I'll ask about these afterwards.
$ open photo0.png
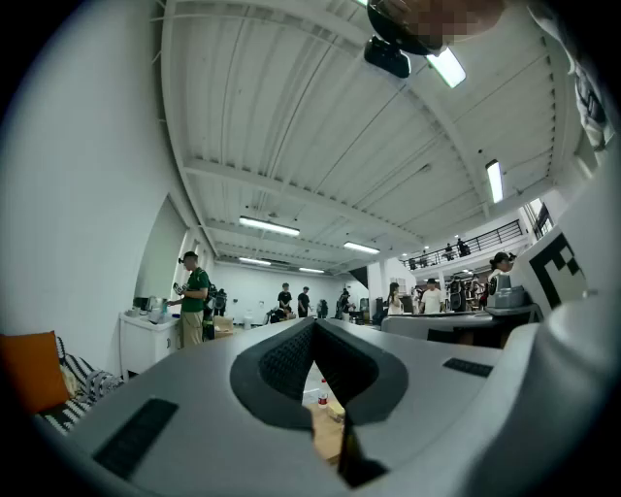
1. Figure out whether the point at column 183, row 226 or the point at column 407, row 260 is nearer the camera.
Comparing how far the point at column 407, row 260 and the point at column 183, row 226 are from the camera, the nearer is the point at column 183, row 226.
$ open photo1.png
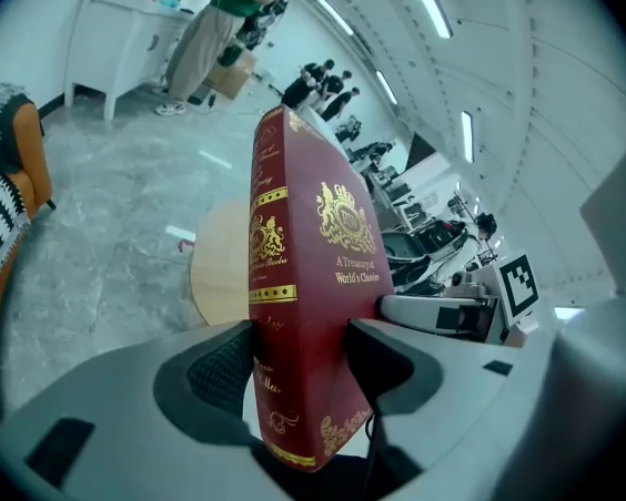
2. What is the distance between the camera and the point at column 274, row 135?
Looking through the camera, the point at column 274, row 135 is about 0.09 m away.
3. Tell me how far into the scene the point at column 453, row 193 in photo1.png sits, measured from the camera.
The point at column 453, row 193 in photo1.png has a depth from the camera of 4.25 m.
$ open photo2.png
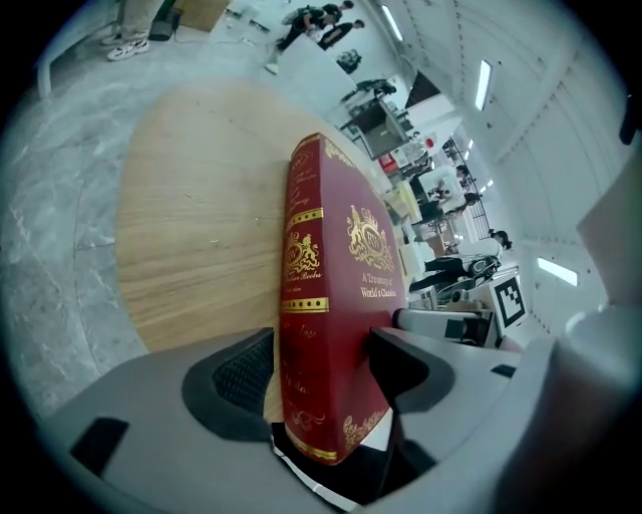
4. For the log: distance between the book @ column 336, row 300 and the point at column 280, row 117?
The Euclidean distance from the book @ column 336, row 300 to the point at column 280, row 117 measures 0.25 m.
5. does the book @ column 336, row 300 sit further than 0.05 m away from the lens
Yes
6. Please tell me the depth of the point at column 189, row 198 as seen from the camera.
Looking through the camera, the point at column 189, row 198 is about 0.08 m away.
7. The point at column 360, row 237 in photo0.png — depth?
The point at column 360, row 237 in photo0.png appears at a camera distance of 3.84 m.
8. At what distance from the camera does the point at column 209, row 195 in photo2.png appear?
The point at column 209, row 195 in photo2.png appears at a camera distance of 0.09 m.
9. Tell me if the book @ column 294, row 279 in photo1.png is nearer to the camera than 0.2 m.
Yes
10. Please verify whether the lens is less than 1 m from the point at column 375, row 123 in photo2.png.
No
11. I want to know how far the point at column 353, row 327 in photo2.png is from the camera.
The distance between the lens and the point at column 353, row 327 in photo2.png is 0.10 m.
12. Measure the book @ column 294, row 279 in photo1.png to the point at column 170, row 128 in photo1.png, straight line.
Going straight from the book @ column 294, row 279 in photo1.png to the point at column 170, row 128 in photo1.png covers 1.65 m.
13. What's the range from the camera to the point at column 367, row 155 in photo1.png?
The z-distance from the camera to the point at column 367, row 155 in photo1.png is 4.27 m.
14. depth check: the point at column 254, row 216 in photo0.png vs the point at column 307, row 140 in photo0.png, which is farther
Of the pair the point at column 254, row 216 in photo0.png and the point at column 307, row 140 in photo0.png, the one farther out is the point at column 254, row 216 in photo0.png.
